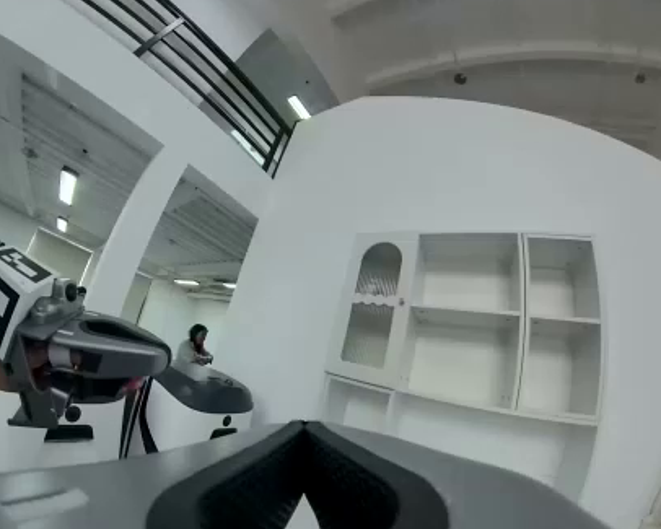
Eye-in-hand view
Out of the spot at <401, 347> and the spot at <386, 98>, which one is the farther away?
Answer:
spot at <386, 98>
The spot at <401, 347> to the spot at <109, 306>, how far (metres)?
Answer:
1.539
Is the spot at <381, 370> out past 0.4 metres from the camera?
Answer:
Yes
